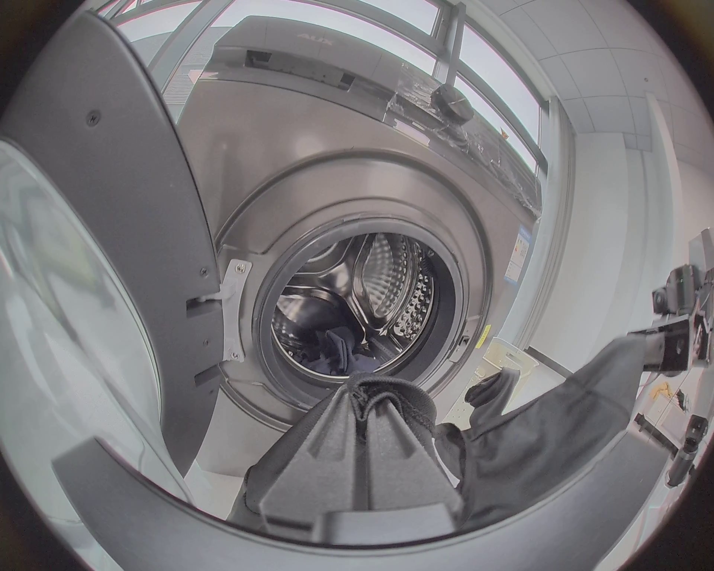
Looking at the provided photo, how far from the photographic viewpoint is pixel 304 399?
0.870ft

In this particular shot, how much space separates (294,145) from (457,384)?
0.51m

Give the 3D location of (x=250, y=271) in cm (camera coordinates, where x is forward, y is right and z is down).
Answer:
(19.2, -11.5, -1.5)

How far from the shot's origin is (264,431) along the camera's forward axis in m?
0.26

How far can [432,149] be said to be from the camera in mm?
193

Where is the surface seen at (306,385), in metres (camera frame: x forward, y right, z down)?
(0.298, -0.084, 0.170)

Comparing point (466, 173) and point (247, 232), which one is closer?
point (247, 232)

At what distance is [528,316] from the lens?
141.6 cm

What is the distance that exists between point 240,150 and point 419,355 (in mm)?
418

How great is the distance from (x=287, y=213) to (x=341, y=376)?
31.9cm

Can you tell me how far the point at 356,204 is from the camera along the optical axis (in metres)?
0.20

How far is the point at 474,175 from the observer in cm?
21.9

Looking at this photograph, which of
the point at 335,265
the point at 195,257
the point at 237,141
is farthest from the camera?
the point at 335,265

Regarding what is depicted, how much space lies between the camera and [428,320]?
379 millimetres

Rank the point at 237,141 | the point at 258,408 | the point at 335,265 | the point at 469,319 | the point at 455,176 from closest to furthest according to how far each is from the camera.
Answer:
the point at 237,141 < the point at 455,176 < the point at 258,408 < the point at 469,319 < the point at 335,265

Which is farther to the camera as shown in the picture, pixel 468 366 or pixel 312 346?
pixel 312 346

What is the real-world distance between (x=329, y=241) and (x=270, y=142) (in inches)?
4.64

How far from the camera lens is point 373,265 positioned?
21.62 inches

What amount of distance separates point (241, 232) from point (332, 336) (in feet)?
0.98

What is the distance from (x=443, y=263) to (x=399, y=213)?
0.10 m

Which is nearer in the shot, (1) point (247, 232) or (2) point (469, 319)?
(1) point (247, 232)

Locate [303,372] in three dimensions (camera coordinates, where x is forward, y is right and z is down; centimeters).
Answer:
(32.0, -9.5, 15.6)

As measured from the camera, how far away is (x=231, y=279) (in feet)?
0.60
